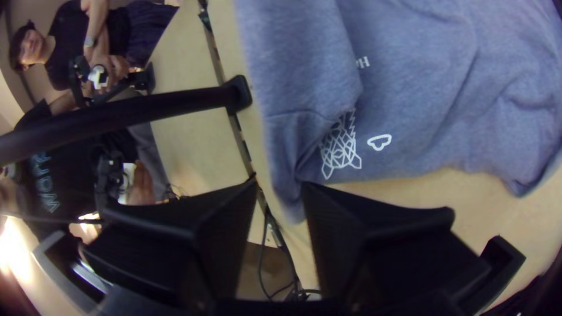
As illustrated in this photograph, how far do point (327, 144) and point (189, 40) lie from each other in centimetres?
32.8

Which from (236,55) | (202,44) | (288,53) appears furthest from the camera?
(202,44)

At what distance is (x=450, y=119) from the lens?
0.115 m

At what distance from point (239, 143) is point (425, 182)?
24.9 centimetres

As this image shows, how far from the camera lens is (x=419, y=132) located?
121 mm

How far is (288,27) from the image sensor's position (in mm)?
95

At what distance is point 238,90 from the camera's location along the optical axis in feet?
0.859

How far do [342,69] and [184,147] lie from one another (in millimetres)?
398

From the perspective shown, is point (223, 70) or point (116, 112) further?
point (223, 70)

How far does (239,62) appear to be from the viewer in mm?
258

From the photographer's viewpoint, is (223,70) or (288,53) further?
(223,70)

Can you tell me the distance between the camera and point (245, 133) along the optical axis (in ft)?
0.917

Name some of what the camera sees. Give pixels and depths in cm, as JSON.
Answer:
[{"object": "small heart", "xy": [379, 141], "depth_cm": 12.6}]

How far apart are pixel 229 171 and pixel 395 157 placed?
0.862 feet

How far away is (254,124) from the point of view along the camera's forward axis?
26.6 centimetres

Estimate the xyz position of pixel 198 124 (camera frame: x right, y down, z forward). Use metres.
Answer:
(-0.153, -0.018, 0.350)

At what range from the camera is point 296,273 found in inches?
11.57

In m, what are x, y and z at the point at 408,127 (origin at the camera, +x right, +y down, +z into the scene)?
(0.090, -0.004, 0.122)
